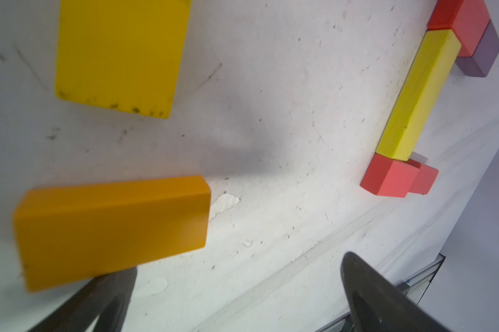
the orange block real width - 31 mm
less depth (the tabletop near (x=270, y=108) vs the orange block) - The orange block
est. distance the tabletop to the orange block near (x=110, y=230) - 83 mm
